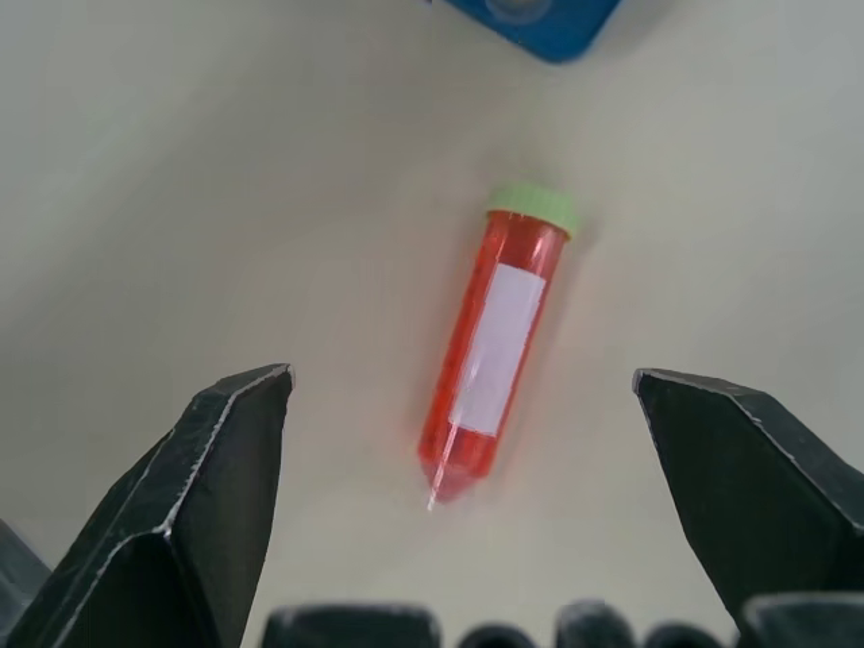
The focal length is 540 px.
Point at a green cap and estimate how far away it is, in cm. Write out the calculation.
Location: (527, 199)
Edges: (493, 192), (577, 218)
Size in pixels = √((577 − 493)² + (218 − 192)²) = 88 px
True size ≈ 3.4 cm
Distance from the camera = focal length × true size ÷ size in pixels = 540 × 3.4 ÷ 88 = 20.9 cm
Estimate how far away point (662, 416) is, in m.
0.095
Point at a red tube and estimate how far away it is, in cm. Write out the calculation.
Location: (529, 230)
Edges: (452, 334), (524, 358)
Size in pixels = √((524 − 452)² + (358 − 334)²) = 76 px
True size ≈ 2.8 cm
Distance from the camera = focal length × true size ÷ size in pixels = 540 × 2.8 ÷ 76 = 19.9 cm
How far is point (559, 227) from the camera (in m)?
0.199
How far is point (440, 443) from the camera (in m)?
0.198
